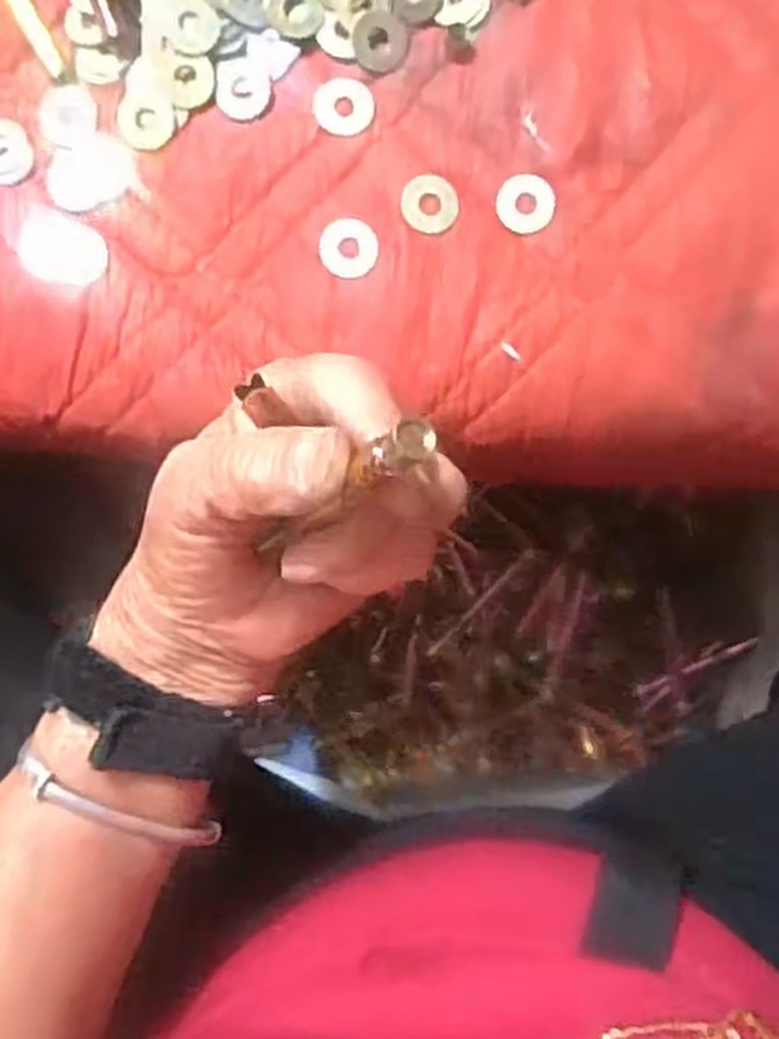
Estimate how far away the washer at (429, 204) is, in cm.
37.1
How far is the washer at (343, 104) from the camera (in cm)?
37.1
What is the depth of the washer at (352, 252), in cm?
37.3
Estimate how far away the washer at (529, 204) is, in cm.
37.0
